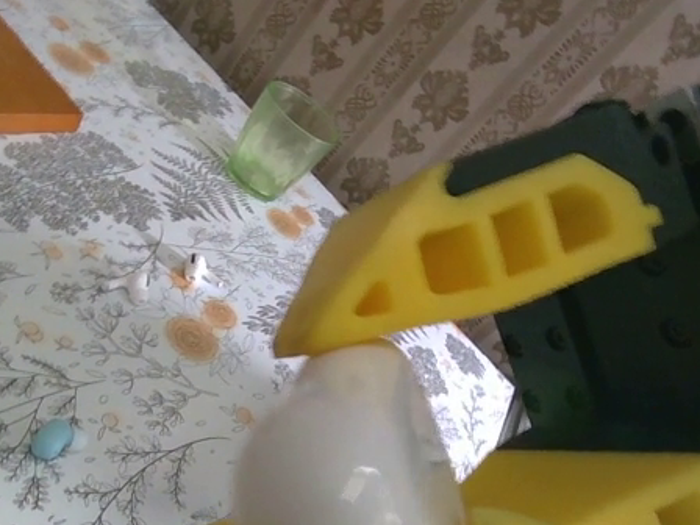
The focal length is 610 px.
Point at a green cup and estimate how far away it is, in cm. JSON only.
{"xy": [280, 139], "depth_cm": 55.6}
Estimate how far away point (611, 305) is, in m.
0.141
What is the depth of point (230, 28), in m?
0.759
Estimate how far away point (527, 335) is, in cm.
16.1
